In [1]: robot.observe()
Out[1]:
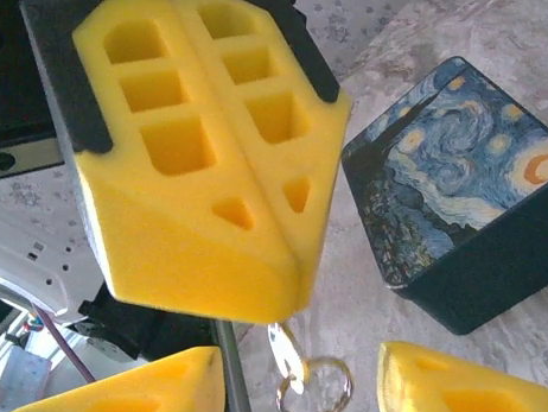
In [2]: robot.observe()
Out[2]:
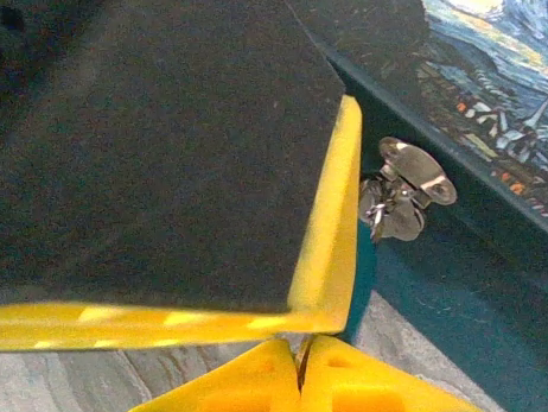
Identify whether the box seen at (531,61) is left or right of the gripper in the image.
right
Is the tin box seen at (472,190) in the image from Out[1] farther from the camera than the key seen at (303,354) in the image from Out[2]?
yes
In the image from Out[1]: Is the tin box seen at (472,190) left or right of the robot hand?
right
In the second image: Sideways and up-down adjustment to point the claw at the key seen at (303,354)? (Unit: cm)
0.0 cm to the right, 0.8 cm up
